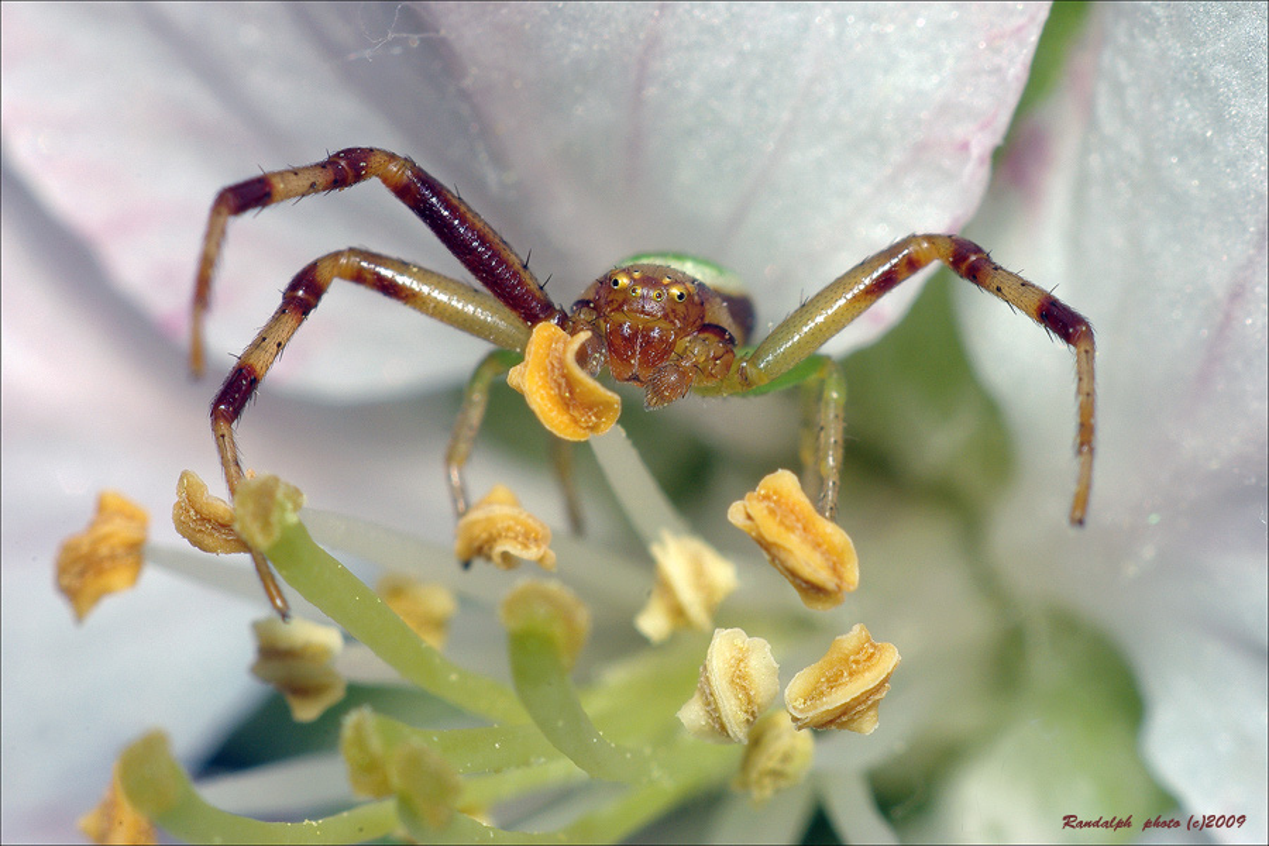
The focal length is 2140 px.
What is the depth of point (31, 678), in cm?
2.7
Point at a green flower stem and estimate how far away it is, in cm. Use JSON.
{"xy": [382, 626], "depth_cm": 2.3}
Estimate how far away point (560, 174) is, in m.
0.026
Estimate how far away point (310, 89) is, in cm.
2.6
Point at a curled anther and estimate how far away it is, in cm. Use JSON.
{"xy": [798, 540], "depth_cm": 2.3}
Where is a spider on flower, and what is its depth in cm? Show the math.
Location: (614, 310)
Opposite edges: (198, 282), (1093, 360)
Apparent size = sqrt((1093 - 198)^2 + (360 - 282)^2) = 898 px
Actual size ≈ 1.0 cm
Distance = focal length * actual size / apparent size = 2140 * 1.0 / 898 = 2.4 cm
